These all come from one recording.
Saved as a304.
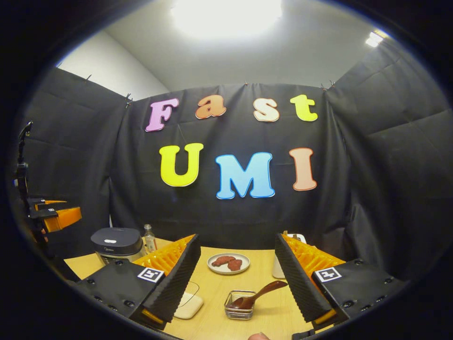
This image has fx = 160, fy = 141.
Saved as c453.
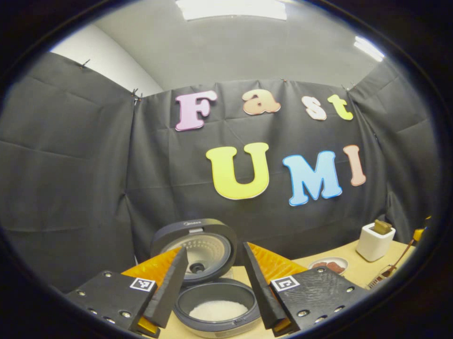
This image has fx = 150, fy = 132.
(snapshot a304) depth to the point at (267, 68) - 2154 millimetres
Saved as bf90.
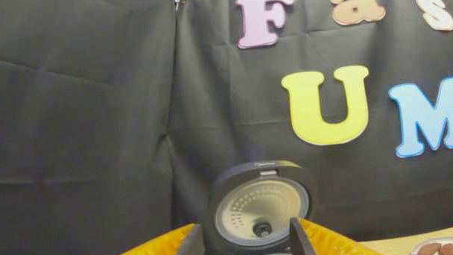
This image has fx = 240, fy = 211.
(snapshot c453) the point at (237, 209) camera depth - 781 millimetres
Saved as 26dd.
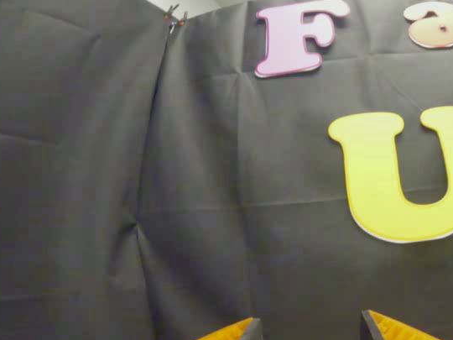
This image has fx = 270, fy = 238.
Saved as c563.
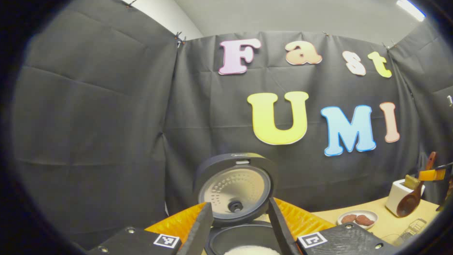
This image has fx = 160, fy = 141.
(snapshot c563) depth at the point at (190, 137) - 922 millimetres
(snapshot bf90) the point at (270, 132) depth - 937 millimetres
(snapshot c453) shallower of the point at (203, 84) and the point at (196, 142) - the point at (196, 142)
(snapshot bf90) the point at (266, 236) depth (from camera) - 489 millimetres
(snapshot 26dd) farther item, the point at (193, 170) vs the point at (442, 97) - the point at (193, 170)
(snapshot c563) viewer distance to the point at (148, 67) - 860 millimetres
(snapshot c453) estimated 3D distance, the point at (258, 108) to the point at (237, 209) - 741 millimetres
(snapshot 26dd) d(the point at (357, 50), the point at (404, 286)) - 699 millimetres
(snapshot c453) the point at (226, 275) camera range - 442 millimetres
